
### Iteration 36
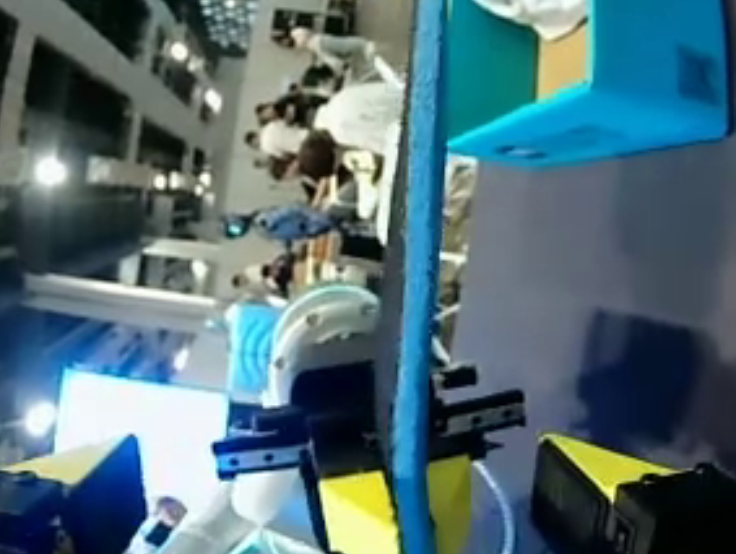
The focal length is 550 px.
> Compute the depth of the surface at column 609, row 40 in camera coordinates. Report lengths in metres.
0.32 m

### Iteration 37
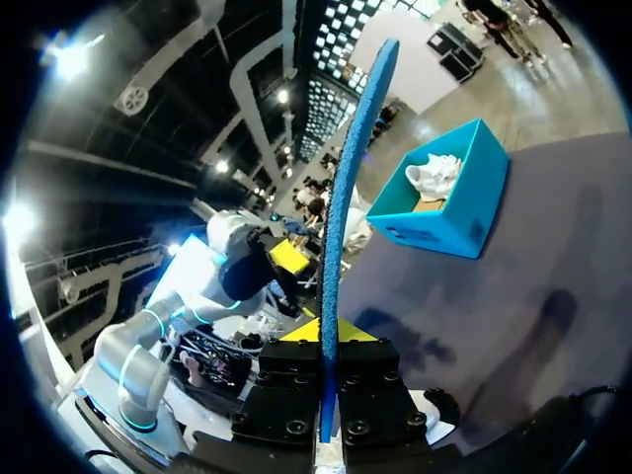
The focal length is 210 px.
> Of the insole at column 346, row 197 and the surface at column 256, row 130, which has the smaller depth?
The insole at column 346, row 197

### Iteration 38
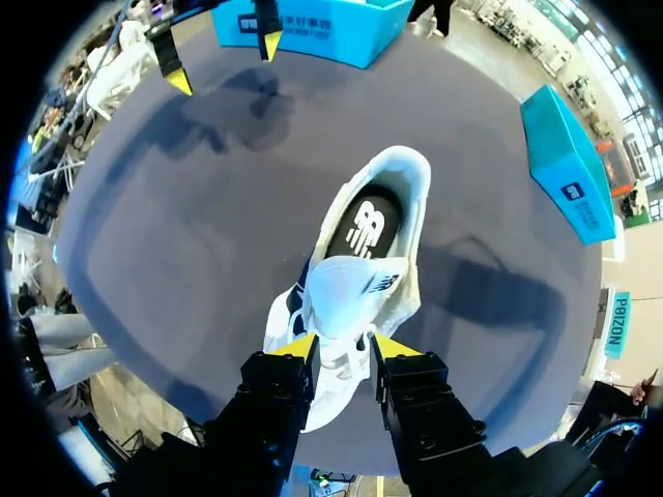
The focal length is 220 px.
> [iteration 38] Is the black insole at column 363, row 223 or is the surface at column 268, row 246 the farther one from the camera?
The surface at column 268, row 246
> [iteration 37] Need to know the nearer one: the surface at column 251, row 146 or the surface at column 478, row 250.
The surface at column 478, row 250
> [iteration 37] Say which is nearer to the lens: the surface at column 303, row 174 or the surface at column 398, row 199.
The surface at column 398, row 199
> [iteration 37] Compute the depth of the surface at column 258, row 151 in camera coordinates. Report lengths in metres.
6.97 m
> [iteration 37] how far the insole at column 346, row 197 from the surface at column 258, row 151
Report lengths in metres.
8.16 m
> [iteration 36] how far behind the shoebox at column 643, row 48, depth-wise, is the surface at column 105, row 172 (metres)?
6.47 m
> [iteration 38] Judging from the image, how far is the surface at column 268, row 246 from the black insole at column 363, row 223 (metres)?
0.11 m
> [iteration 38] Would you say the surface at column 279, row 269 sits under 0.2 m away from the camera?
No
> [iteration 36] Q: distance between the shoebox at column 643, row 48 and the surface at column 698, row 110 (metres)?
0.07 m
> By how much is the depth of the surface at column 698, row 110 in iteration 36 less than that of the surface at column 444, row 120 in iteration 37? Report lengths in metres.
2.57 m
